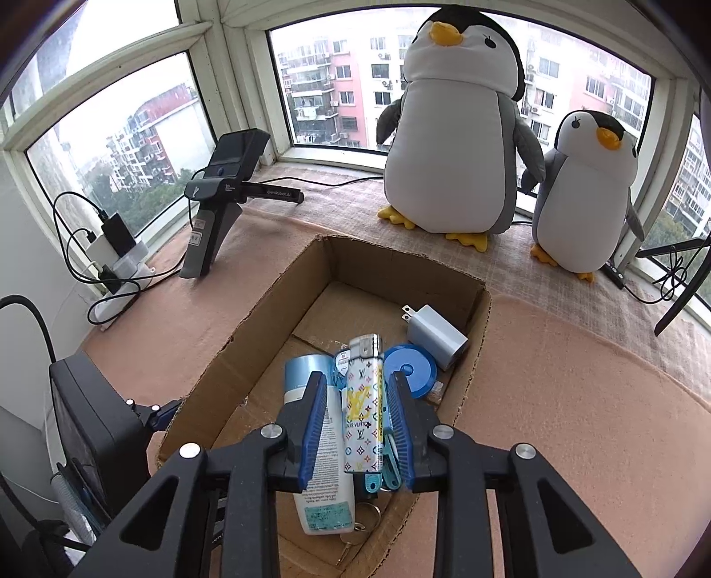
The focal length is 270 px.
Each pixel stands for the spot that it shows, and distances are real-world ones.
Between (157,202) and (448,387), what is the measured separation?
0.57 m

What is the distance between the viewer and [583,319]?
0.753 ft

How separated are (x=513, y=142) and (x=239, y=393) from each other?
1.220 feet

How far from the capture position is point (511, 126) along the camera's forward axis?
209 millimetres

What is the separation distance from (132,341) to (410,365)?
346 millimetres

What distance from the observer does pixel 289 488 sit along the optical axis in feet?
0.21

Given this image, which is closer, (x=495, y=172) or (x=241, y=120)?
(x=495, y=172)

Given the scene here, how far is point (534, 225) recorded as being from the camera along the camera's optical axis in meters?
0.28

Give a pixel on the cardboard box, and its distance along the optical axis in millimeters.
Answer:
(241,364), 202 millimeters

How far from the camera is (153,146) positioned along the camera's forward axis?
13.74 inches

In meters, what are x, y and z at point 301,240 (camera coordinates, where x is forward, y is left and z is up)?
(0.342, 0.068, 0.077)

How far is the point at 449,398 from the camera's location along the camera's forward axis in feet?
0.58

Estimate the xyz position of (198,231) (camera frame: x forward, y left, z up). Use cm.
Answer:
(29.6, 19.6, 8.6)

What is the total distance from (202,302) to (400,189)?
0.28 m

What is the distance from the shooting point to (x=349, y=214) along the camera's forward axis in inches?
14.45

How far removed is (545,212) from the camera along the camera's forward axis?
252mm

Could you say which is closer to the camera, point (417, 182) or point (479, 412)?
point (479, 412)

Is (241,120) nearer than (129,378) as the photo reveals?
No

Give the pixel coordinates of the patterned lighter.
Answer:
(362,414)
